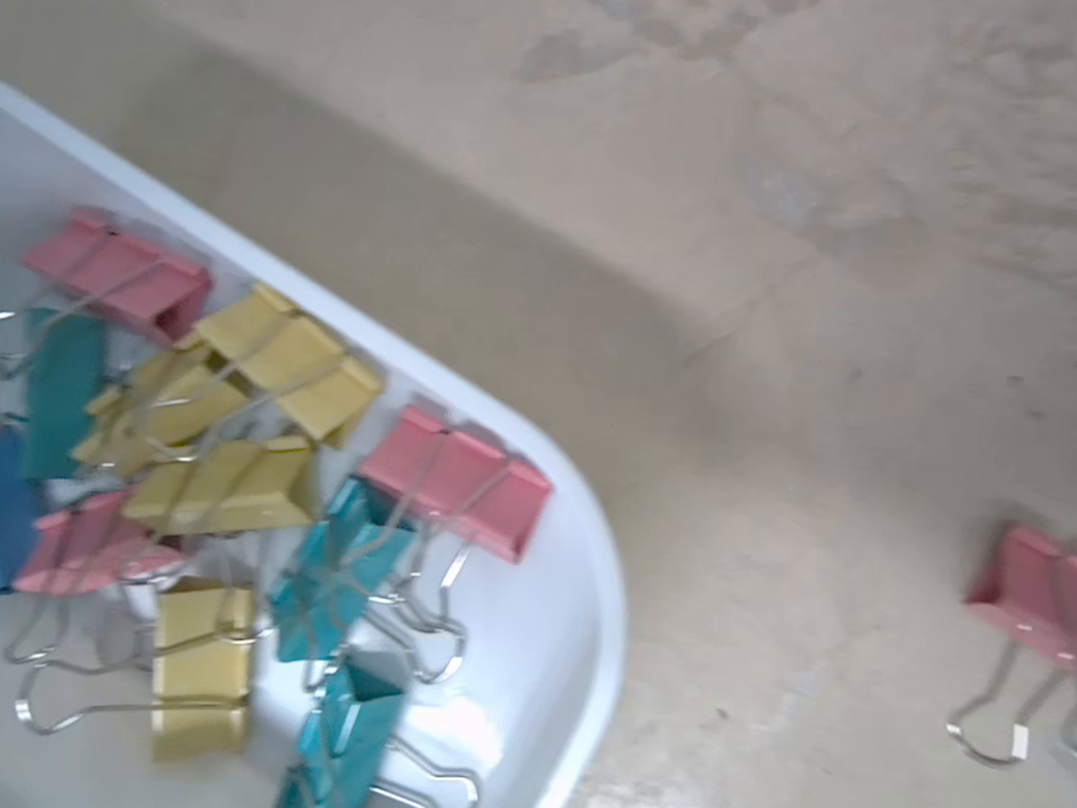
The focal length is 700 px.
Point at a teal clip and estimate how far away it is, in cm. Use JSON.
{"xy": [70, 341], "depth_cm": 22.7}
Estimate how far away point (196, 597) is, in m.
0.223
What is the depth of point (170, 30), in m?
0.237
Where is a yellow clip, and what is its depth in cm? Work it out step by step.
Position in the image: (249, 484)
Opposite edges: (130, 496), (314, 478)
Apparent size = sqrt((314 - 130)^2 + (496 - 478)^2) = 185 px
Real size: about 5.6 cm
Distance = focal length * real size / apparent size = 700 * 5.6 / 185 = 21.2 cm
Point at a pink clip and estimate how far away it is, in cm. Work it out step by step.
Position in the image: (146, 290)
Opposite edges: (98, 313), (138, 237)
Apparent size = sqrt((138 - 98)^2 + (313 - 237)^2) = 86 px
Real size: about 2.9 cm
Distance = focal length * real size / apparent size = 700 * 2.9 / 86 = 23.6 cm
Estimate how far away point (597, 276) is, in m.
0.214
